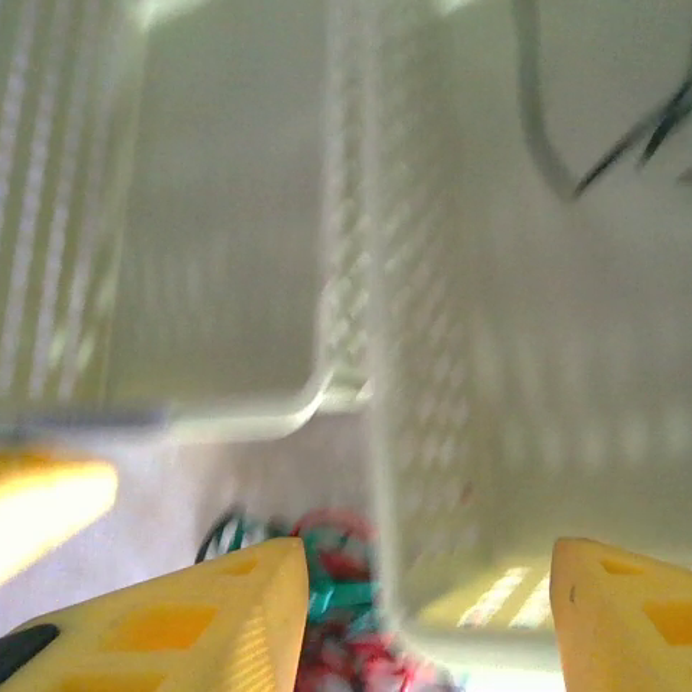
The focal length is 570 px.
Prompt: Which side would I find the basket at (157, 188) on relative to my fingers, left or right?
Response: left

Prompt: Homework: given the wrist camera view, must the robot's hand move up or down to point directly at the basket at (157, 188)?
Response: up

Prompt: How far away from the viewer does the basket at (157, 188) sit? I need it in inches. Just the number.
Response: 13.3

